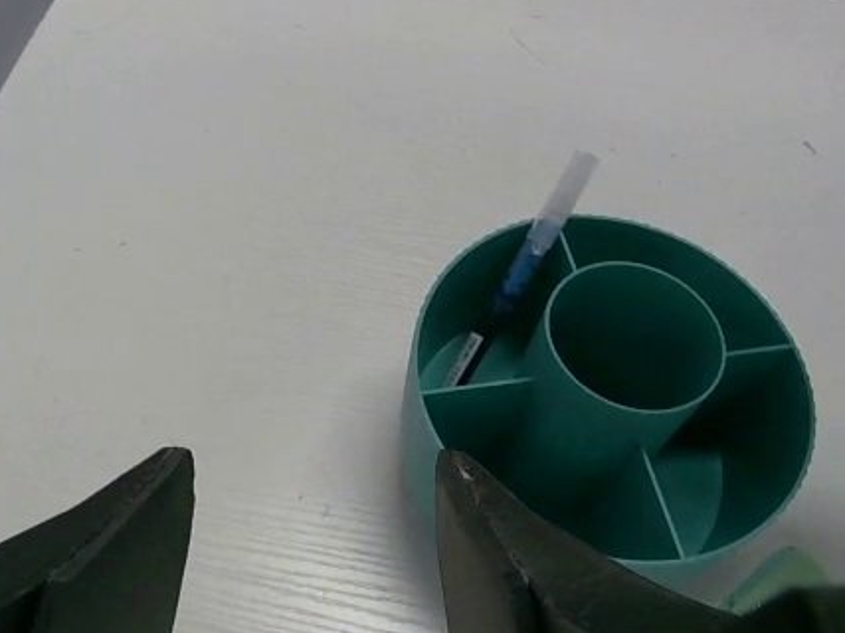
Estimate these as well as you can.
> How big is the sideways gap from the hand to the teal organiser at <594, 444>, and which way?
right 3.7 inches
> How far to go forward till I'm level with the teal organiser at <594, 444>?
2.9 inches
